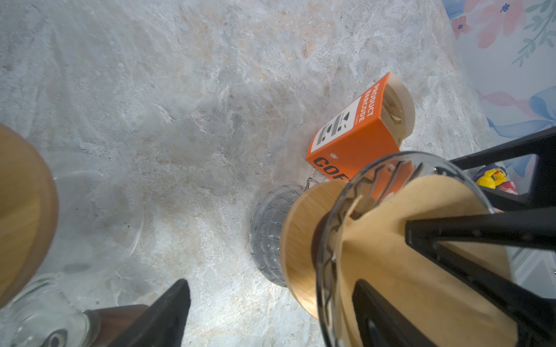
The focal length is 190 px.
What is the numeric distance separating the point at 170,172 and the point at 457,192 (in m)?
0.24

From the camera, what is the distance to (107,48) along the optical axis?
213 mm

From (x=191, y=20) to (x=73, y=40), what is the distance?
0.12 meters

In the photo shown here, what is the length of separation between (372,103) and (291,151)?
0.11m

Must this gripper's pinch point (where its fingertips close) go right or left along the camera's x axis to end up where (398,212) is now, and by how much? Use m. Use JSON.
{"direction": "right", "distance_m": 0.074}

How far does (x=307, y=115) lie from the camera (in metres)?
0.28

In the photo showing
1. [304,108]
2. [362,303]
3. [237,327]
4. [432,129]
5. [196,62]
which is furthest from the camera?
[432,129]

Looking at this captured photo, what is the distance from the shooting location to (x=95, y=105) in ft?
0.67

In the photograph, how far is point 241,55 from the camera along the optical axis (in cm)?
26.1

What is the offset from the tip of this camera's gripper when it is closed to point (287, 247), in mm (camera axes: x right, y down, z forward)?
(11, -6, 41)

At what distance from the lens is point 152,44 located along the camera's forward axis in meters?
0.23

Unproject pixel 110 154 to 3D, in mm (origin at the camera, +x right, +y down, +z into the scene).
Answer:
(-170, -22, 202)

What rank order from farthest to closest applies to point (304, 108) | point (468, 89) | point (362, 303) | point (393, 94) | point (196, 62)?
point (468, 89)
point (304, 108)
point (196, 62)
point (393, 94)
point (362, 303)

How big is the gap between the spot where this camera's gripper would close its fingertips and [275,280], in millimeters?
123

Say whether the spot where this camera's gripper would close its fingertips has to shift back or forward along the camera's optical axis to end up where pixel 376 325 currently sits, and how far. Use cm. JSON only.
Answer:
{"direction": "back", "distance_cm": 2.0}

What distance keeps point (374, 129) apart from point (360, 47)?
0.24 meters

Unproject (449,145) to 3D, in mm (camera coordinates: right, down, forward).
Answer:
(337, -58, 372)

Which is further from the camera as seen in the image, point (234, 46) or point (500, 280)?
point (234, 46)

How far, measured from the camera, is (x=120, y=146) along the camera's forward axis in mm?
206

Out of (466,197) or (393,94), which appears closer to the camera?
(466,197)

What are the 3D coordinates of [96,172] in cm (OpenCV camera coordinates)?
(-17.9, -0.5, 19.6)

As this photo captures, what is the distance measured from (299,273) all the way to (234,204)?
0.403ft

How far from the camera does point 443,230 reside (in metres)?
0.10

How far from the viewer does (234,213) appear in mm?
233

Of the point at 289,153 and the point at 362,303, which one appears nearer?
the point at 362,303

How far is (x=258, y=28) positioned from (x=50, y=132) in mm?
264

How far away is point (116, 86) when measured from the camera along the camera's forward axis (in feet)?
0.69
